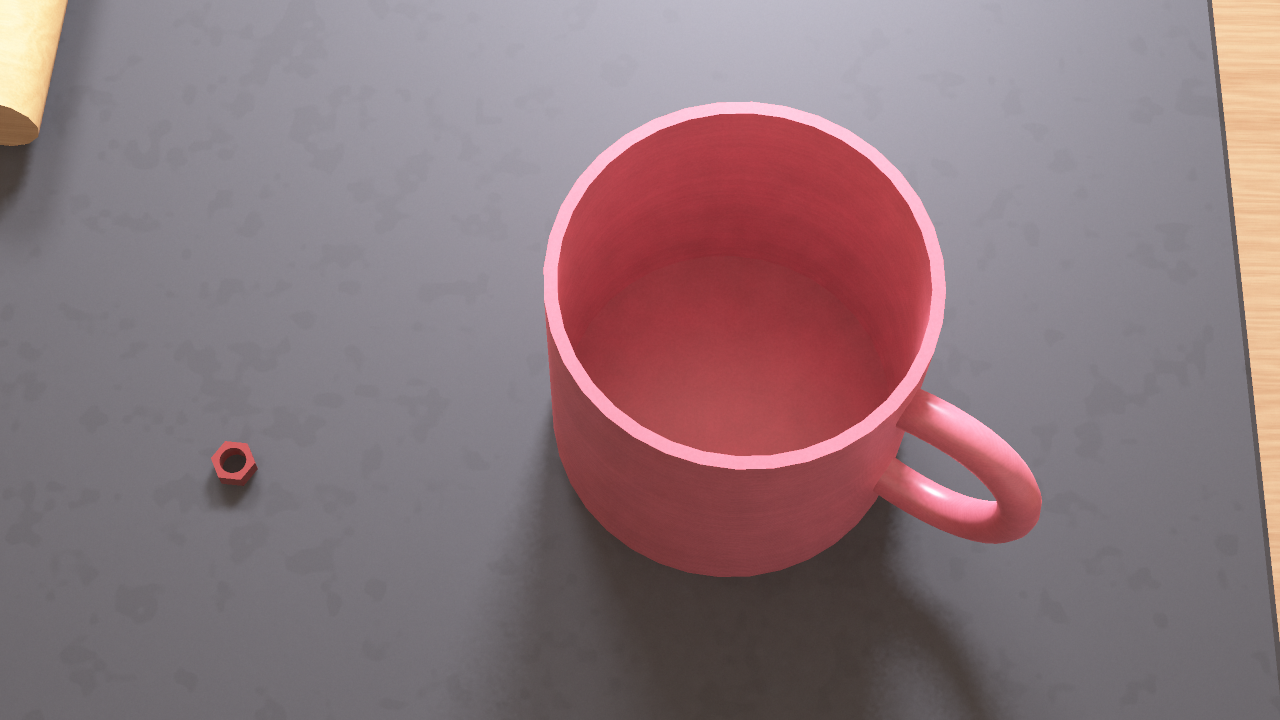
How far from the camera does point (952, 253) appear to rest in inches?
22.20

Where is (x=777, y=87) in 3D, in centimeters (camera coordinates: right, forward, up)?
(3.7, 58.2, 7.4)

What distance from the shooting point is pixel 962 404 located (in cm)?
54.8

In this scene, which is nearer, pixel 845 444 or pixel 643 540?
pixel 845 444

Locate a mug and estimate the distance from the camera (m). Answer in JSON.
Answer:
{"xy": [755, 345], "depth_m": 0.549}

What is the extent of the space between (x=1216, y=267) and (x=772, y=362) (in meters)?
0.121

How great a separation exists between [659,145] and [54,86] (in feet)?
0.608

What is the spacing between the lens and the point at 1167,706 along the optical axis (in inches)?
20.45

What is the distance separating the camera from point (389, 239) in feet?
1.849

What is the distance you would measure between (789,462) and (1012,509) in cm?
5.7

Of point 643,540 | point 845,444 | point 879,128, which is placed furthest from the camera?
point 879,128

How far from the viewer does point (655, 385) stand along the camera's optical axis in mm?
545

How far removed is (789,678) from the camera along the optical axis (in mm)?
521

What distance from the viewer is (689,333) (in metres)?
0.550

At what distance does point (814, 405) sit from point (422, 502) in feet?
0.332

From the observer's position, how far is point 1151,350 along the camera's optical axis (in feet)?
1.818

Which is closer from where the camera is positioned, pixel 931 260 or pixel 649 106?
pixel 931 260

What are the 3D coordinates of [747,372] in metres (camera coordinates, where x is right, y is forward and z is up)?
(0.027, 0.546, -0.003)
